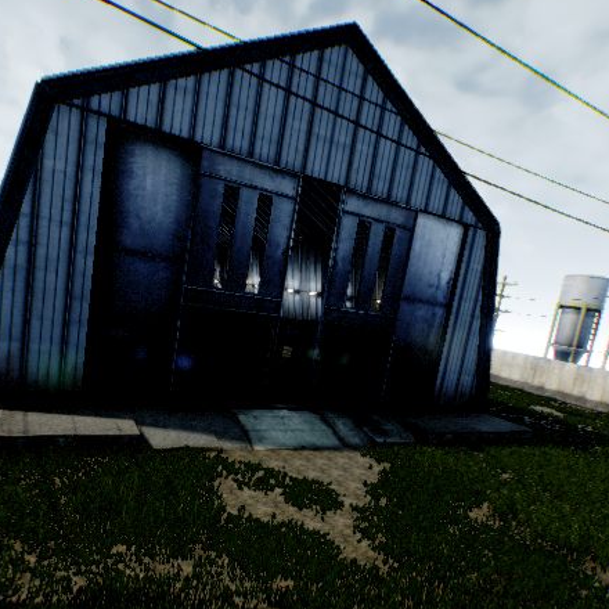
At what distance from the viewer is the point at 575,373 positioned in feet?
142

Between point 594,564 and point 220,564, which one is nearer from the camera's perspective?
point 220,564

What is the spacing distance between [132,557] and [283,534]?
3.61 metres

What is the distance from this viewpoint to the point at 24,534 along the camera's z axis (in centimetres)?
809

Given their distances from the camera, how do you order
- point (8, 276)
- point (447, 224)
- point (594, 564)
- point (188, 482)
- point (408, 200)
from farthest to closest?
point (447, 224)
point (408, 200)
point (8, 276)
point (594, 564)
point (188, 482)

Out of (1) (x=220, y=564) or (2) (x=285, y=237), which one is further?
(2) (x=285, y=237)

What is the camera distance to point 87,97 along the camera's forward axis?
1558 centimetres

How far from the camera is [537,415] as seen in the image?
34.1m

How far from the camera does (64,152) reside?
15.3 metres

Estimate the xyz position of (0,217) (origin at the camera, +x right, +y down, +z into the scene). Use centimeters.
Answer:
(-1027, -290, 1435)

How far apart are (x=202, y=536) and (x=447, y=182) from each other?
21.3 m

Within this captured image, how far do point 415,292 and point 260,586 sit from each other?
18.4 metres

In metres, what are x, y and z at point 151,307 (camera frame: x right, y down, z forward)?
(-6.32, 0.17, 17.70)

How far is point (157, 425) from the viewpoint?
51.4 feet

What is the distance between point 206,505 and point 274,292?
1093cm

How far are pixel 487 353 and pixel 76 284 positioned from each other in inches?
908

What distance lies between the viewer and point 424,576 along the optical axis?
990 cm

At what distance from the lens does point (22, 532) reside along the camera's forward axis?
26.9 ft

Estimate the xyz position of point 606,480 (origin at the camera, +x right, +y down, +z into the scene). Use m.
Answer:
(13.08, 7.81, 20.08)

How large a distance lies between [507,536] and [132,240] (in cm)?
1622

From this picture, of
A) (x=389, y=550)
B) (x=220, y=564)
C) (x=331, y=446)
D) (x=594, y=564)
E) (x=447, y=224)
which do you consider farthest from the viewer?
(x=447, y=224)

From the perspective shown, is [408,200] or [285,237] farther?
[408,200]

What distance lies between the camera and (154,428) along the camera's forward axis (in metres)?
15.4
